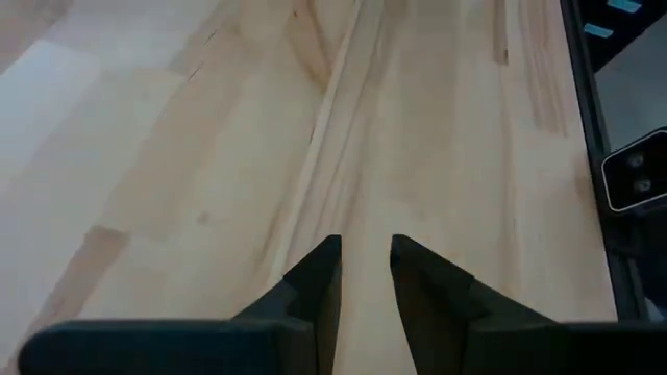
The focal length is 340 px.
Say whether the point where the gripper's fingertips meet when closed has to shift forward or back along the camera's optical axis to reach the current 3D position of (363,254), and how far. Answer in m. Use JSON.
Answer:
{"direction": "forward", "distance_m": 0.080}

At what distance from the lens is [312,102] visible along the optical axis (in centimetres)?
23.2

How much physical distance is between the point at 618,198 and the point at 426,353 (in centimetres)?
21.6

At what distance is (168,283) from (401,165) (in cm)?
15.2

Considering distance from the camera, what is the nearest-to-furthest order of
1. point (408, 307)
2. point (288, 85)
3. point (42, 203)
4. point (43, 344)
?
point (43, 344), point (408, 307), point (42, 203), point (288, 85)

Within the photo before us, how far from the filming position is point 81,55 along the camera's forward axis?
21.7 cm

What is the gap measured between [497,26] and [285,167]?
0.828 ft

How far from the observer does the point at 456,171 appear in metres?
0.228

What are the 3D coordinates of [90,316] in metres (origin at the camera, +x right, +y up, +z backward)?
(-0.113, -0.058, -0.154)

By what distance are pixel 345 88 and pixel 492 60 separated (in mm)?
140

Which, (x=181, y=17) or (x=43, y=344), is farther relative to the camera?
(x=181, y=17)

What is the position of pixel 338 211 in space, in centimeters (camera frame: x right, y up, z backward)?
(0.1, -1.2, -19.9)

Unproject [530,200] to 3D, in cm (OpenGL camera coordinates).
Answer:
(13.2, -0.7, -22.7)

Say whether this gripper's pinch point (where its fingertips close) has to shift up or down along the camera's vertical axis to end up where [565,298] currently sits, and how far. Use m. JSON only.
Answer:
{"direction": "down", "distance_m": 0.045}

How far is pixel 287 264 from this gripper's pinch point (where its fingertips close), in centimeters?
8.2

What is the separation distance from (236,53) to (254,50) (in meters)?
0.014

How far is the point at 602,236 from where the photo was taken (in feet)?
0.735

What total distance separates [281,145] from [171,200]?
71 mm

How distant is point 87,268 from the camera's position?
16.2 centimetres

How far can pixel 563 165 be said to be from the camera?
247 mm

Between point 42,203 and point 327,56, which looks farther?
point 327,56

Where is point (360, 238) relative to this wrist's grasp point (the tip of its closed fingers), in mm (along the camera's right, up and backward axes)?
(4, -8, -84)

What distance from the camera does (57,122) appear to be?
19.4 centimetres

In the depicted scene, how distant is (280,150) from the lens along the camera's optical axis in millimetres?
211

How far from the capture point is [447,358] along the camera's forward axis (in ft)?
0.217

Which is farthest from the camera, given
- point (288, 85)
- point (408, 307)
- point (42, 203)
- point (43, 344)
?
point (288, 85)
